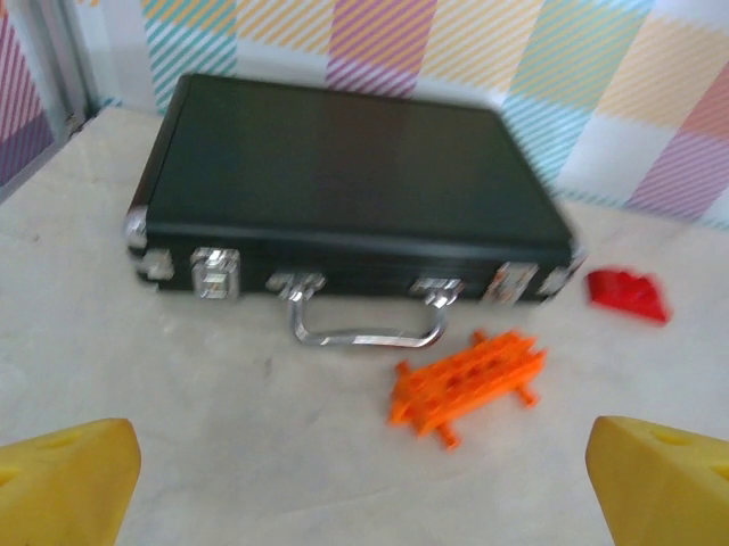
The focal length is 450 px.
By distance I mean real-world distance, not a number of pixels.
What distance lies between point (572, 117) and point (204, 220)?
0.367 m

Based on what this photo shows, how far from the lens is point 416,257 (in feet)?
0.928

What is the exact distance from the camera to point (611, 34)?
15.00 inches

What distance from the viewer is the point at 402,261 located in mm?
284

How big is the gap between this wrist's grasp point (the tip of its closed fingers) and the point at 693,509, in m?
0.056

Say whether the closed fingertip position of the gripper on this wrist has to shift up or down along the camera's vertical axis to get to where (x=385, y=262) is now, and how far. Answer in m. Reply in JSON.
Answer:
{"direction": "up", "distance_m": 0.043}

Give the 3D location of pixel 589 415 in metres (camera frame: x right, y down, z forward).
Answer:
(0.150, 0.092, 0.288)

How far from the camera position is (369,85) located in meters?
0.431

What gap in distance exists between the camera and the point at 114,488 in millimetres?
86

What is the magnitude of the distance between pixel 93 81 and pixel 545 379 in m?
0.500

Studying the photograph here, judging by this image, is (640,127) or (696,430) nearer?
(696,430)

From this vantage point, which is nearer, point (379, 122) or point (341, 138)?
point (341, 138)

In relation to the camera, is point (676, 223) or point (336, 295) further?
point (676, 223)

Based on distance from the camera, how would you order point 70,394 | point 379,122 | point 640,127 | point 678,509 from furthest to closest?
point 640,127, point 379,122, point 70,394, point 678,509

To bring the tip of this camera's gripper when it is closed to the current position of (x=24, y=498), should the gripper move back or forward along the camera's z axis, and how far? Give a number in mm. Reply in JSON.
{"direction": "back", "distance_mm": 29}

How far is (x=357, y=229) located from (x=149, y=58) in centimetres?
31.2

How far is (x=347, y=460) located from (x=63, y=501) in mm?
188

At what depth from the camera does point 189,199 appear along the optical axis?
0.268 metres

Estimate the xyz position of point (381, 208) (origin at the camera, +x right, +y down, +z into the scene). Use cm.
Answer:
(1.5, -4.3, 29.2)

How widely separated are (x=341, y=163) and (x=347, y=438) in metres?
0.185

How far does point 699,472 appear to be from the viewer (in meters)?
0.067

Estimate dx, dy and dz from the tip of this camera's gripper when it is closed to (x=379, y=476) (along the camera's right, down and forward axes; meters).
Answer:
(0.011, 0.074, 0.148)

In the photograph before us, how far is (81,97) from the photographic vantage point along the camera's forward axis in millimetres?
449

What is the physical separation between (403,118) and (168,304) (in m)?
0.241

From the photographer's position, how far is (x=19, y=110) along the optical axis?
405 mm

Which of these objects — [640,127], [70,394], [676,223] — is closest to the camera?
[70,394]

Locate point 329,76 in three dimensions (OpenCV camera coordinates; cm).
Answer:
(-2.7, -19.0, 42.8)
